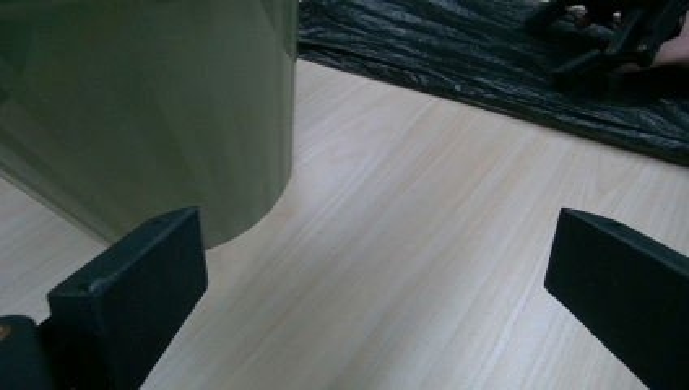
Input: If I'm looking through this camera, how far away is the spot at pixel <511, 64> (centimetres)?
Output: 36.6 centimetres.
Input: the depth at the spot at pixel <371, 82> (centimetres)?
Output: 34.2 centimetres.
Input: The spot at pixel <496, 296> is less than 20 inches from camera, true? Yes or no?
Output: Yes.
